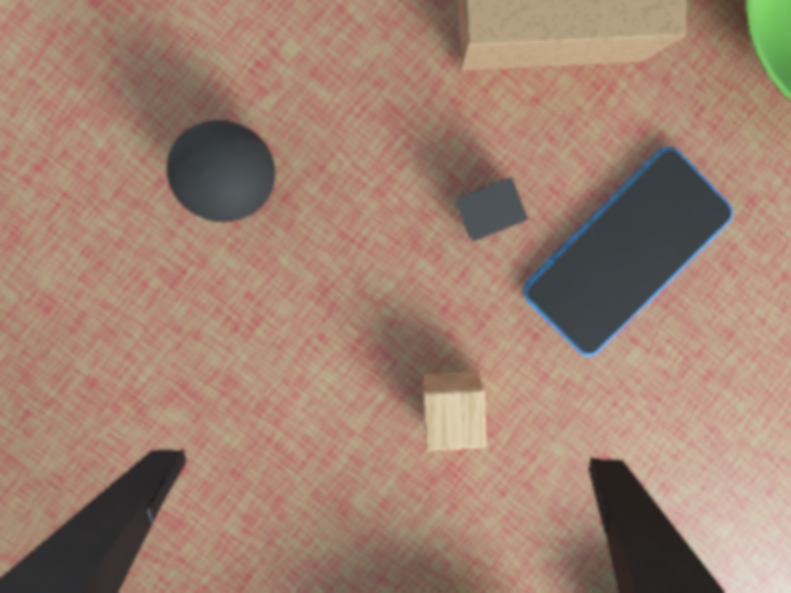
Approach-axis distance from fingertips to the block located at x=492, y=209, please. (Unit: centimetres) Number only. 22.4
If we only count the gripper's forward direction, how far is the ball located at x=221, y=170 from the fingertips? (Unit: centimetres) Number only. 19.4
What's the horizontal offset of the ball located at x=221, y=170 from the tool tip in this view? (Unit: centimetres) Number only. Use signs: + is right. -11.3
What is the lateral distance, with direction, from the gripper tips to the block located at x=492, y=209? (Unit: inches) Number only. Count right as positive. 1.5
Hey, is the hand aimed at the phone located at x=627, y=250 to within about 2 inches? No.
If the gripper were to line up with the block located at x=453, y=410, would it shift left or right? right
